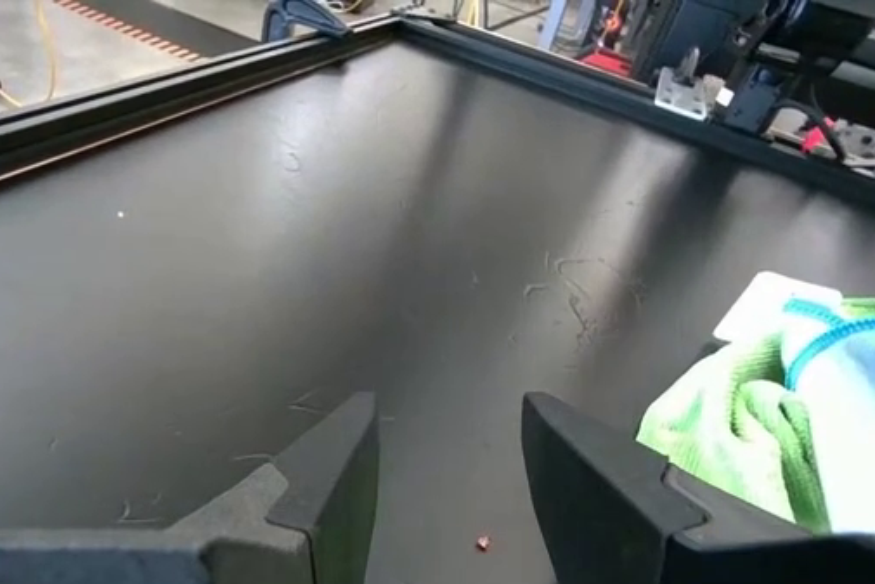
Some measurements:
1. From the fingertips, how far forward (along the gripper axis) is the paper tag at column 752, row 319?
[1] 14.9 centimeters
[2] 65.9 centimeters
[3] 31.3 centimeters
1
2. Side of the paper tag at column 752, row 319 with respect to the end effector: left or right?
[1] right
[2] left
1
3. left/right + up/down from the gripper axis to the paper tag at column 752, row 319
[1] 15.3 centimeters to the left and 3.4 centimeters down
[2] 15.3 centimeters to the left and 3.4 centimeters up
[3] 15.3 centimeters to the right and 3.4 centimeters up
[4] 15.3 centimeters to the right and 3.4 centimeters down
4
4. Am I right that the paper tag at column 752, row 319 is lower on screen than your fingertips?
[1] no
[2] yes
1
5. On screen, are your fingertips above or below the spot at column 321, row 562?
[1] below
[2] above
2
